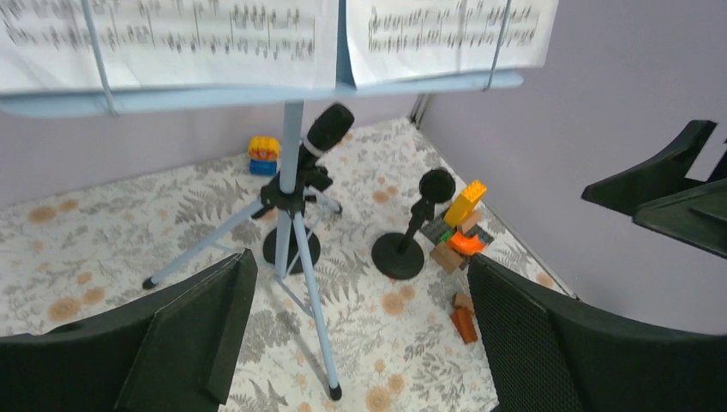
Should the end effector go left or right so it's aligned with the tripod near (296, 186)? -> left
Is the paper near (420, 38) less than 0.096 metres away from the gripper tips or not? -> no
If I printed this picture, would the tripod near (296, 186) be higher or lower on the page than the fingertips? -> higher
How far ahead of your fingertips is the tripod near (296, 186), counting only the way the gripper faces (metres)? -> 0.245
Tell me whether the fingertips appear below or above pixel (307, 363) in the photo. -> above
